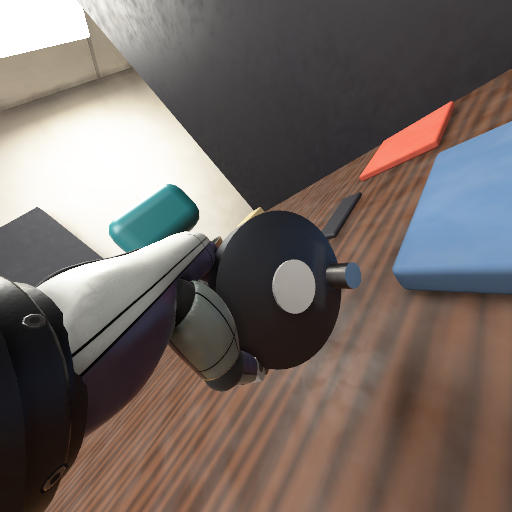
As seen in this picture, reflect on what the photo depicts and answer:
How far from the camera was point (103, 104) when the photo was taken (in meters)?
2.011

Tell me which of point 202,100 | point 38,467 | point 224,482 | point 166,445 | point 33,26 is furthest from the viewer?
point 33,26

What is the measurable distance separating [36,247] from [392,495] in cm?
240.7

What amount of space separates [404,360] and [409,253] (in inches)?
4.03

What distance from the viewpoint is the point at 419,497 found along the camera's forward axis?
0.108 metres

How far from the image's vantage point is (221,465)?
20.0 cm

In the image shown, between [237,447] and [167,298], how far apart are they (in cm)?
23.5

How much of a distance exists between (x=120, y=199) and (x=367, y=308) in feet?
8.096

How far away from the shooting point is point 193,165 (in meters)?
2.421

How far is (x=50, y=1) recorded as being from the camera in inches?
52.21

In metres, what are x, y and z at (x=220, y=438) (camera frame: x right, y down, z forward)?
(-0.043, 0.219, 0.225)

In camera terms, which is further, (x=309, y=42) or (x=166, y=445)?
(x=309, y=42)

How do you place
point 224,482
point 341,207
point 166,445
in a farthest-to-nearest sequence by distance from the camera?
point 341,207
point 166,445
point 224,482

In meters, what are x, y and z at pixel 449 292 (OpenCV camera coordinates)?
(0.180, 0.034, 0.174)

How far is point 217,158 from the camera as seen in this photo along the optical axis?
134.5 centimetres

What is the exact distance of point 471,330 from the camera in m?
0.145

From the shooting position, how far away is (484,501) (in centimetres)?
9.5

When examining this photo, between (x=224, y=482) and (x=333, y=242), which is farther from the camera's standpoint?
(x=333, y=242)

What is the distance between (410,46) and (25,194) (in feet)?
8.929

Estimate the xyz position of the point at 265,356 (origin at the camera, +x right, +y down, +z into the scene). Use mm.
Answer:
(6, 68, 127)

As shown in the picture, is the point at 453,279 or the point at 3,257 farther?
the point at 3,257

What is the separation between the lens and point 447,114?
1.397 feet

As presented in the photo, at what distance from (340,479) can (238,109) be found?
1256 millimetres
